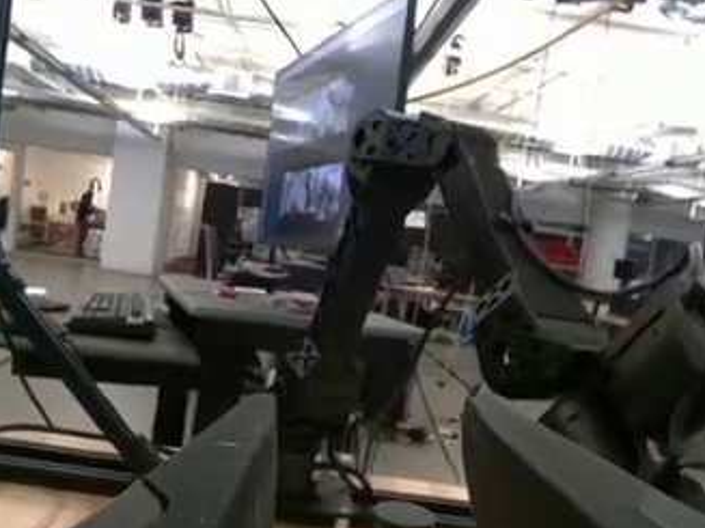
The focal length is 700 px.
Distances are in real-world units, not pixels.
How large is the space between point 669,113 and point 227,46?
10.053 feet

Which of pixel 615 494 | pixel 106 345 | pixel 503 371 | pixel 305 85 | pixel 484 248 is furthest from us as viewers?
pixel 305 85

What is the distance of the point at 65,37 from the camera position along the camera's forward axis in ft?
15.70

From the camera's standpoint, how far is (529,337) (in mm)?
430

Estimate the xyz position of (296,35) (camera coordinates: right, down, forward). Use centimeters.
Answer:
(-38.0, -150.5, 470.0)

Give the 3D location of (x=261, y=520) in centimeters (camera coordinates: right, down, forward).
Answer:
(-1.2, 3.4, 9.0)

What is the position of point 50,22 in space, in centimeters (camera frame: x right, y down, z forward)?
(-207.9, -165.9, 475.9)

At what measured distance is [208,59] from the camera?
4.92 m

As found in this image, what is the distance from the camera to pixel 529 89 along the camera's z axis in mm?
4892

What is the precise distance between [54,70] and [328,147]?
403.7cm

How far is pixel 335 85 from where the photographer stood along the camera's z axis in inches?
57.23

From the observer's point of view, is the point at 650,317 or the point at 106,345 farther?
the point at 106,345

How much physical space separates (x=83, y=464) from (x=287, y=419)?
23.3 cm

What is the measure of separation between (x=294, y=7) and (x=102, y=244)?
6.859 ft

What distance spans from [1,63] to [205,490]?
2.383 ft

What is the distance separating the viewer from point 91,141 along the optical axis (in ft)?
16.07

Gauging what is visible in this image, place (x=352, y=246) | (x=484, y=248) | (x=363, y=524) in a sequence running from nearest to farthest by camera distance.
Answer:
(x=484, y=248)
(x=352, y=246)
(x=363, y=524)

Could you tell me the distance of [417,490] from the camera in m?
0.84

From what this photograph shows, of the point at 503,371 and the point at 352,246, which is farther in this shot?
the point at 352,246

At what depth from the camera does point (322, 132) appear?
1479 millimetres

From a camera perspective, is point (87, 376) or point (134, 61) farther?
point (134, 61)

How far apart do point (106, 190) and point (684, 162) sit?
405.3 centimetres

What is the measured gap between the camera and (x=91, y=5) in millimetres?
4756
